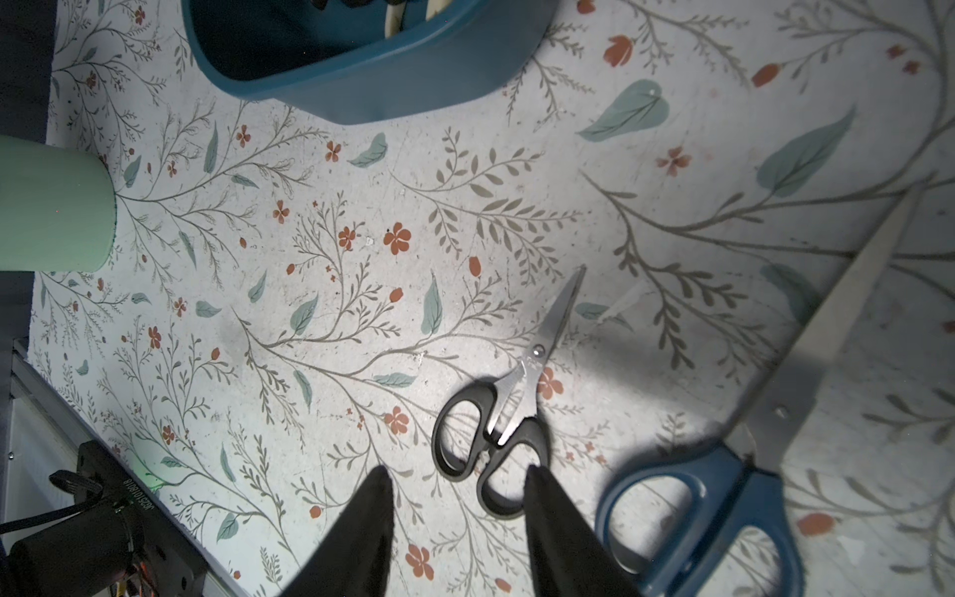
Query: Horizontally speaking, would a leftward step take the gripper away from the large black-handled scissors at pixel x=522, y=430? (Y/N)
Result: Y
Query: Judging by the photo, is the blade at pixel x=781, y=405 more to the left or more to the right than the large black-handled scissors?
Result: right
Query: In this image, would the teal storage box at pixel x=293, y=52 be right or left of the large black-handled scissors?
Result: left
